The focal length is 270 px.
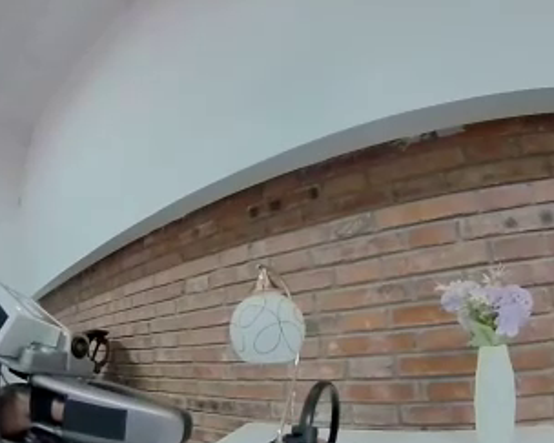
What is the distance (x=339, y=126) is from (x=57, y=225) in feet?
5.34

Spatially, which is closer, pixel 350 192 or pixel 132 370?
pixel 350 192

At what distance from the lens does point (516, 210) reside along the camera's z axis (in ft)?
1.66

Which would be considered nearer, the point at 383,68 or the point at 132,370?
the point at 383,68

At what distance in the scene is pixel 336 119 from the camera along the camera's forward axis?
62.3 cm

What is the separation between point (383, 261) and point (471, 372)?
329mm

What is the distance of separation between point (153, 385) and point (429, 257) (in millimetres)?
1113

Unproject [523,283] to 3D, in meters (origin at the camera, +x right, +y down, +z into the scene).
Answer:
(0.528, 0.095, 0.456)

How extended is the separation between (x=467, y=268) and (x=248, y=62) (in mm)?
797

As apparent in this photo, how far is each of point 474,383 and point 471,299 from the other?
259 mm

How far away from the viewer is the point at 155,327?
3.295 feet

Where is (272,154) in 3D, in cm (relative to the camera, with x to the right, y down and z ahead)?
(-1.1, -16.2, 68.9)

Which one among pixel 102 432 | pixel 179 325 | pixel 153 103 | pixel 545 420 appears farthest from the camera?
pixel 153 103

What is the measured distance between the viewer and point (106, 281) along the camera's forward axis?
1.28 metres

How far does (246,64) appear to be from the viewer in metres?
0.82

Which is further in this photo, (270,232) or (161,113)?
(161,113)

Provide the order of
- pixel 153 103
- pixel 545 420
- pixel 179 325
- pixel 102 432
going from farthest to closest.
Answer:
pixel 153 103, pixel 179 325, pixel 545 420, pixel 102 432

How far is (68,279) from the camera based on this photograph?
157.4cm

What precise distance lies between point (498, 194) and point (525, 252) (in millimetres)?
144

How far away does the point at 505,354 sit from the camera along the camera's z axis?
33.9cm

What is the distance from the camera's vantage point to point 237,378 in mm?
754

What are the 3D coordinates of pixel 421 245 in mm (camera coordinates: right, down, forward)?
(332, 40, 594)

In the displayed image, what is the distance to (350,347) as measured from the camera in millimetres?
609
